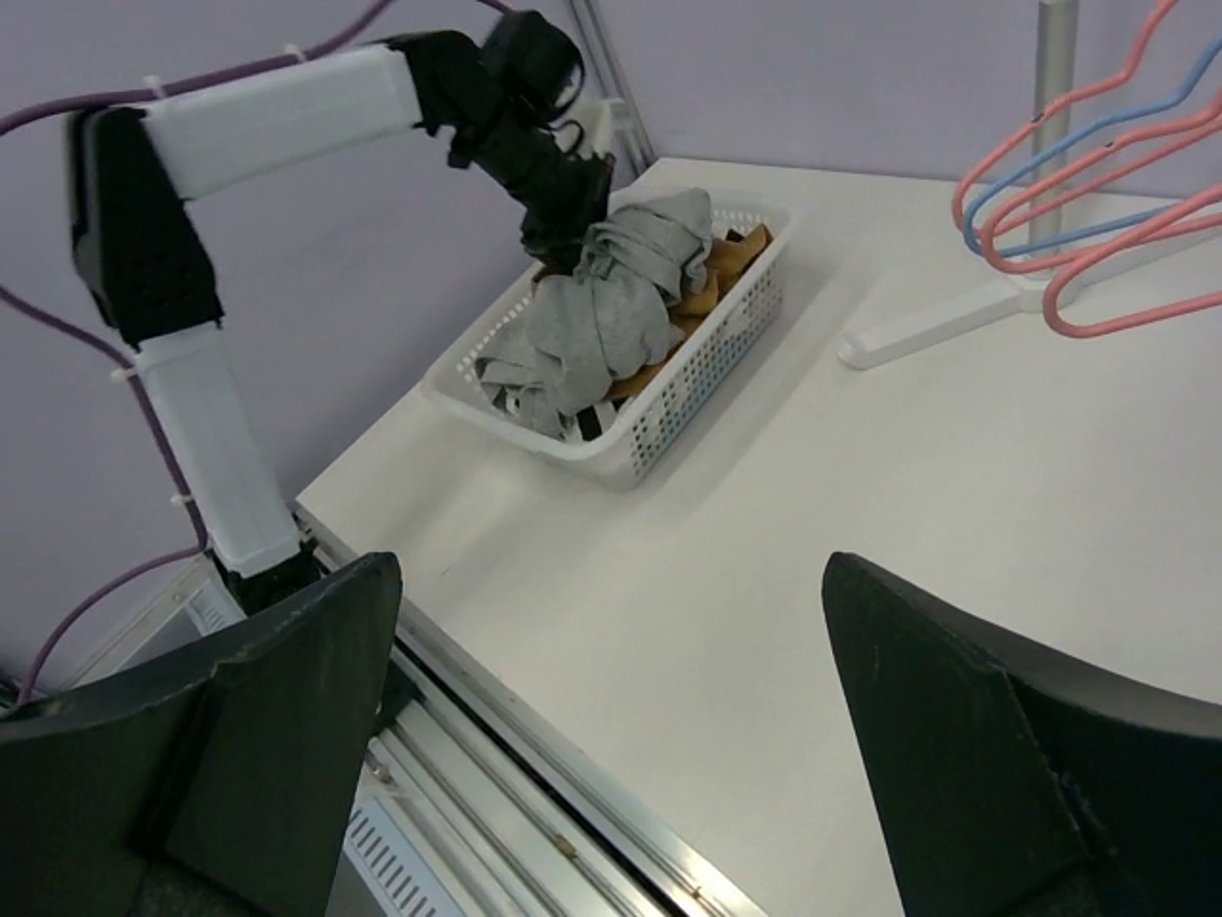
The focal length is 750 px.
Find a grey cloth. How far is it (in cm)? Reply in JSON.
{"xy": [596, 325], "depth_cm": 63.1}
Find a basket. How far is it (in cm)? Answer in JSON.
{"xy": [652, 421], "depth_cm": 64.0}
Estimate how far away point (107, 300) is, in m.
0.46
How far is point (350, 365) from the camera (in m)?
0.93
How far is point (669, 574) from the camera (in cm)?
61.9
